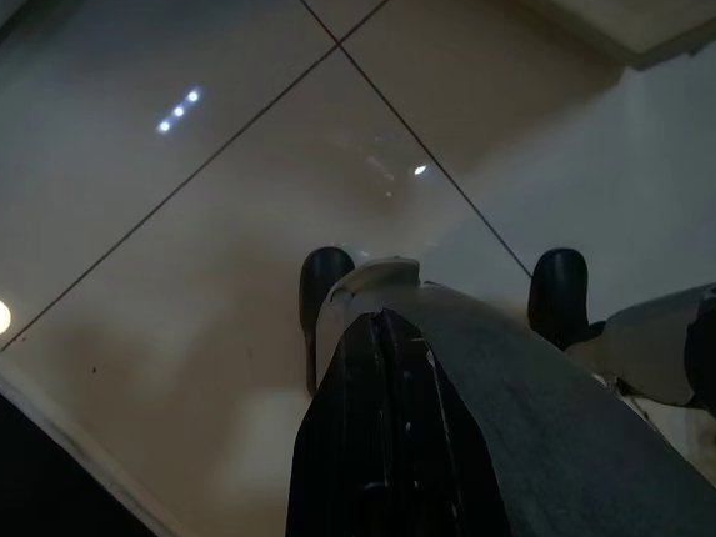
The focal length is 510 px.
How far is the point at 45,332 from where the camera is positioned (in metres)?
0.565

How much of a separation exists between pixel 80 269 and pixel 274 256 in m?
0.217

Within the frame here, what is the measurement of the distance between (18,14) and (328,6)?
0.322m

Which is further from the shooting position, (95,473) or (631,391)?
(95,473)

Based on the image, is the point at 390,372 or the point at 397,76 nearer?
the point at 390,372

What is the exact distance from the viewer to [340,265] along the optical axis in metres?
0.589

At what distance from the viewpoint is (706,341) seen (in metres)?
0.348

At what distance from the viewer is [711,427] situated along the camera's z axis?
2.169ft

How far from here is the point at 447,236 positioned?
61.5 centimetres

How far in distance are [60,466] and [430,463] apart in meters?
0.638

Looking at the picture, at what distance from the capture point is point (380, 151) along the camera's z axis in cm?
59.9

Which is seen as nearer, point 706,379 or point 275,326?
point 706,379

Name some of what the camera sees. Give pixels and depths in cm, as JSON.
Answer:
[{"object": "tiled floor", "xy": [194, 231], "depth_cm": 58.5}]

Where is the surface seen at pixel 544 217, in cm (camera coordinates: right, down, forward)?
(22.6, -6.1, 62.7)

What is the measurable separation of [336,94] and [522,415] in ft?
1.758

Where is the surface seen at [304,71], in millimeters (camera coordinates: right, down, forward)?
(-61, -222, 584)

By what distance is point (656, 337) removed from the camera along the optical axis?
0.404 m

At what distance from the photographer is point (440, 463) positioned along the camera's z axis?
0.226 feet
